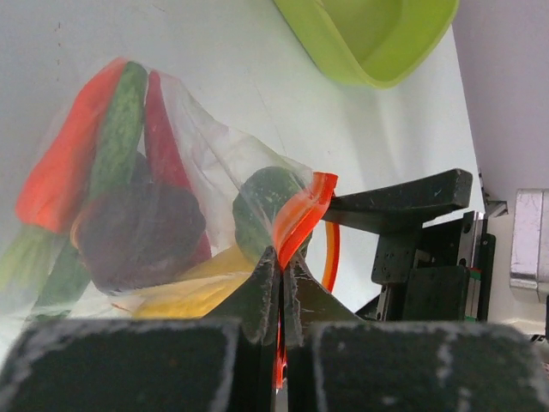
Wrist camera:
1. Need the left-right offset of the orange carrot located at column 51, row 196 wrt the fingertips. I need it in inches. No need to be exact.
8 to the left
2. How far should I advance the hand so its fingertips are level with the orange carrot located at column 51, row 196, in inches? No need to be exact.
5
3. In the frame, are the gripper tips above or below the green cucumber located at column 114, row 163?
below
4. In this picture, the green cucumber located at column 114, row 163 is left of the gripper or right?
left
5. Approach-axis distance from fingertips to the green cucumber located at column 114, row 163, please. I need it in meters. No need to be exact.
0.17
